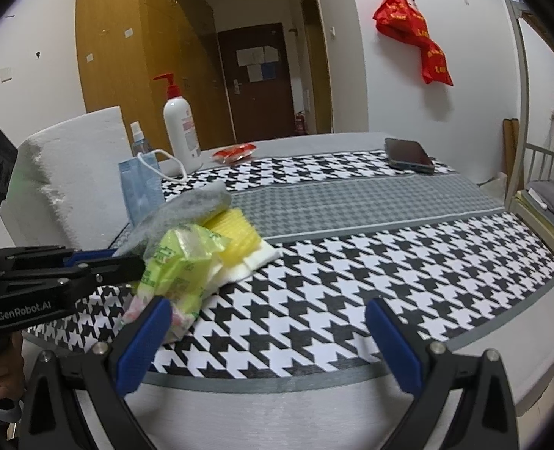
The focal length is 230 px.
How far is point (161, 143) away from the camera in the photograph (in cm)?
132.6

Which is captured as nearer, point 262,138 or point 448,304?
point 448,304

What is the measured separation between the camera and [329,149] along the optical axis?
420 mm

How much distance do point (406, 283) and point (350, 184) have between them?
0.168 m

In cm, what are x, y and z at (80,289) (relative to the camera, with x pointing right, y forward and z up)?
(-10.8, 9.0, -3.5)

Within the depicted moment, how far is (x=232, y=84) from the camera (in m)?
3.239

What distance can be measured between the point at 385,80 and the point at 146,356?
58.08 inches

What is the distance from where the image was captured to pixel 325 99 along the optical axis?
2443 mm

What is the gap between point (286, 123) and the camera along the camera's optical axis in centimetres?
364.4

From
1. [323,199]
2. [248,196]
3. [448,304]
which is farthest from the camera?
[248,196]

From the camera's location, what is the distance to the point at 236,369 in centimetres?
10.9

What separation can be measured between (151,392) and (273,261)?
0.434 feet

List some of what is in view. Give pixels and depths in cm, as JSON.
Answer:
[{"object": "tissue pack", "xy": [176, 265], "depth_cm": 12.1}]

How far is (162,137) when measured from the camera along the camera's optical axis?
1328mm

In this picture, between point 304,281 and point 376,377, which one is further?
point 304,281

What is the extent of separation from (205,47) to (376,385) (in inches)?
129.07

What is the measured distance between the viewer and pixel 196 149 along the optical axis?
16.07 inches

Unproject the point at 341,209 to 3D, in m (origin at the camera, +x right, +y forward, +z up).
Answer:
(0.067, 0.235, 0.016)
